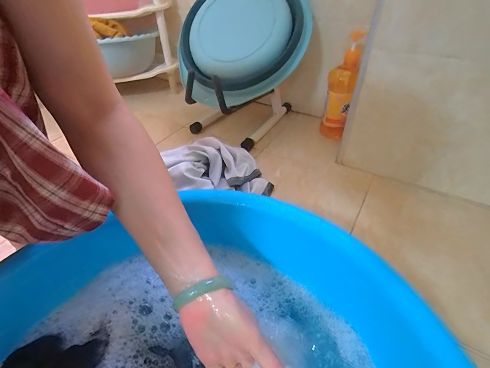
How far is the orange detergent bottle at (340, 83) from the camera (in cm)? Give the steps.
Edges: (355, 29), (326, 137)
True span ≈ 30.9 cm
Span in pixels = √((355 − 326)² + (137 − 29)²) = 112 px
Focal length ≈ 270 px
Distance = focal length × true span / span in pixels = 270 × 30.9 / 112 = 74.5 cm
